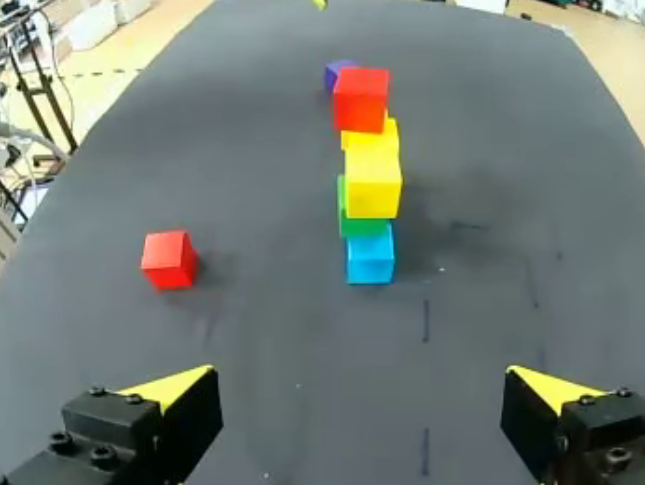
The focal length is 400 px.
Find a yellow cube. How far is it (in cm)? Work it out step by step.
Position in the image: (373, 168)
Endpoints: (373, 150), (373, 217)
Apparent size = 217 − 150 = 67 px
Physical size ≈ 3.9 cm
Distance = focal length × physical size ÷ apparent size = 400 × 3.9 ÷ 67 = 23.3 cm
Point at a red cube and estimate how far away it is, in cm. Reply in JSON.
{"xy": [170, 258], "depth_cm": 23.9}
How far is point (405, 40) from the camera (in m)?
0.511
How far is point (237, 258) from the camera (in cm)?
27.8
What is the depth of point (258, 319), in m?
0.250
